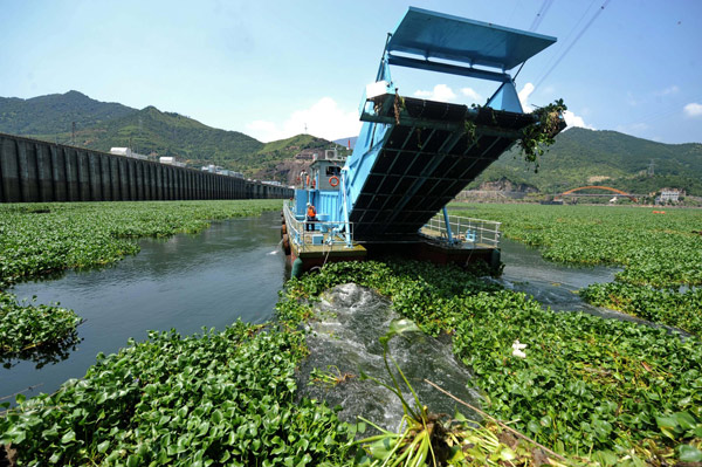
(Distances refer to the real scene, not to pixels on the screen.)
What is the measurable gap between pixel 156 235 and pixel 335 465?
25.1m

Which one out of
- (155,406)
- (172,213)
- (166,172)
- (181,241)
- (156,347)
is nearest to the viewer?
(155,406)

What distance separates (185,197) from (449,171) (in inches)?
2985

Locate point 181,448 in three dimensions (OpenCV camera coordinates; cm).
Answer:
(-195, 249, 347)

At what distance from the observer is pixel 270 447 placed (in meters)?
3.85

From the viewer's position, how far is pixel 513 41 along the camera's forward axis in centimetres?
942

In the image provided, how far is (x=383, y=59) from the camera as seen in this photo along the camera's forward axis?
10.1 metres

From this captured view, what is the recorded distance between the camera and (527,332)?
7.10 meters

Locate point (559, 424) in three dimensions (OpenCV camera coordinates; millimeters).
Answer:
(2814, 2569, 4047)

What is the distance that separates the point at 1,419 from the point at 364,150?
1095 centimetres

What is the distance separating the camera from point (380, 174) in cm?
1160

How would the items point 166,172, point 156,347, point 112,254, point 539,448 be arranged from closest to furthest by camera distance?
point 539,448 < point 156,347 < point 112,254 < point 166,172

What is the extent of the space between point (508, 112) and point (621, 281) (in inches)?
446

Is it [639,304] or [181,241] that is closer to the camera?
[639,304]

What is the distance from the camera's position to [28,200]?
37.5m

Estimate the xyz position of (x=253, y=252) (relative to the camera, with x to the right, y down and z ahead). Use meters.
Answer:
(-6.68, 1.28, 20.55)

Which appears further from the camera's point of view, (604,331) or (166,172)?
(166,172)

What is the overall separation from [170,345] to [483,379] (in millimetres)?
6378

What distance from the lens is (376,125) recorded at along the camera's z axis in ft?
34.8

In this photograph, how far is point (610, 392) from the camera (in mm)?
4812

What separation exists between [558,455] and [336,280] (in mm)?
9262

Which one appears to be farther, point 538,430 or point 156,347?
point 156,347

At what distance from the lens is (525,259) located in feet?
65.2
